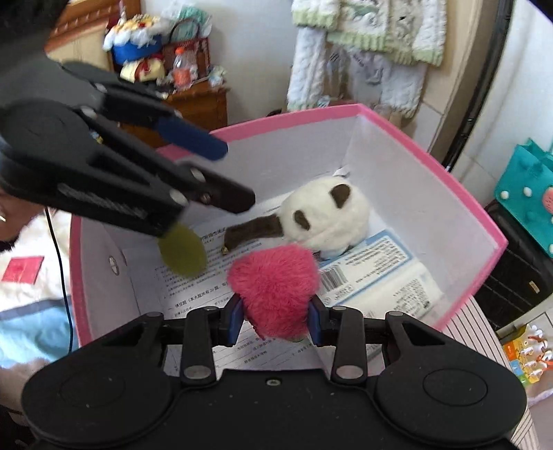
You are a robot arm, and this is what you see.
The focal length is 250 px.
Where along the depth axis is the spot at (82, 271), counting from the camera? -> around 12.3 centimetres
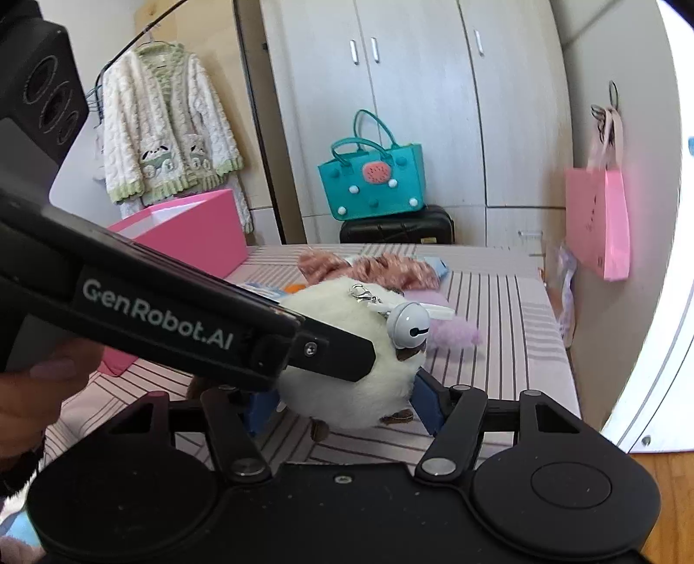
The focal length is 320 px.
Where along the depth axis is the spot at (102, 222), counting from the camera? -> around 128.4 centimetres
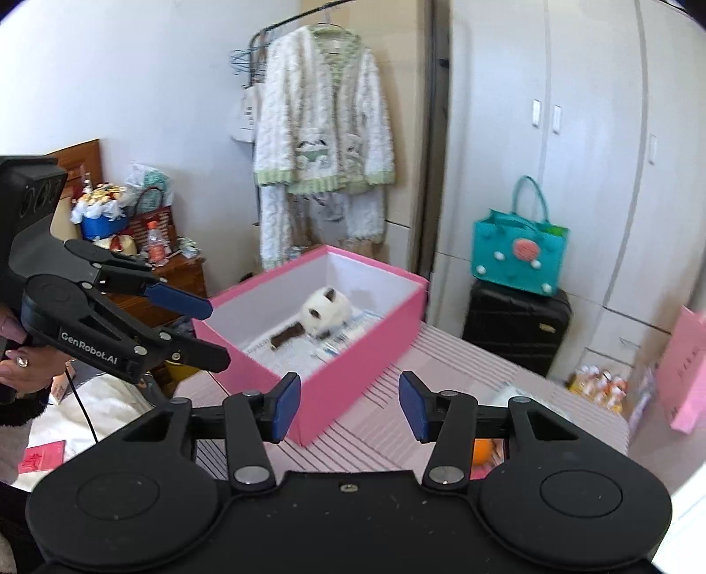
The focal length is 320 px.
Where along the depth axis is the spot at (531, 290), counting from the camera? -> around 93.8 centimetres
